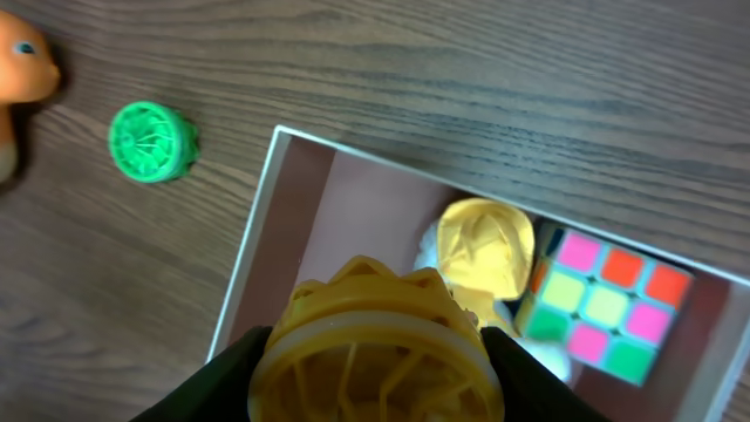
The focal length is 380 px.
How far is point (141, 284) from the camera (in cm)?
27.7
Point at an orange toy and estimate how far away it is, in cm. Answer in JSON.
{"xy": [29, 74], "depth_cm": 24.4}
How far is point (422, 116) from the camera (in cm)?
23.6
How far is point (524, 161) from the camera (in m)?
0.228
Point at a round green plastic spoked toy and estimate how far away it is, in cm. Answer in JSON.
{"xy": [152, 136], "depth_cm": 24.1}
